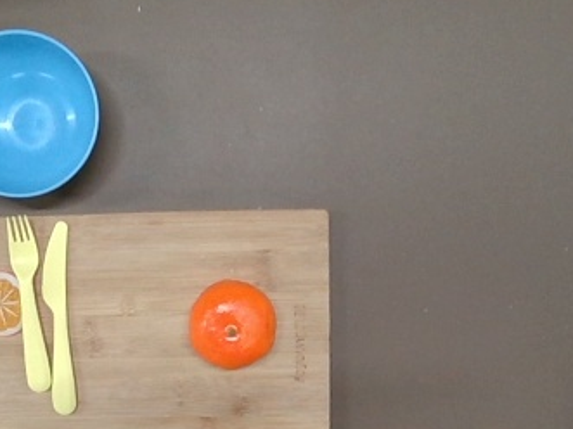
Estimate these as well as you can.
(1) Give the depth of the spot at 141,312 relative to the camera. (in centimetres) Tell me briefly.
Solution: Somewhere near 58.3cm.
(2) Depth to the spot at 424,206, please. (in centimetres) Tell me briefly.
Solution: It's about 62.2cm away.
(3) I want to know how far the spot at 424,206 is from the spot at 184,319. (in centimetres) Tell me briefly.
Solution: About 23.6cm, straight-line.
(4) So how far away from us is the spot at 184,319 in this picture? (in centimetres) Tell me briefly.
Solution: Around 58.6cm.
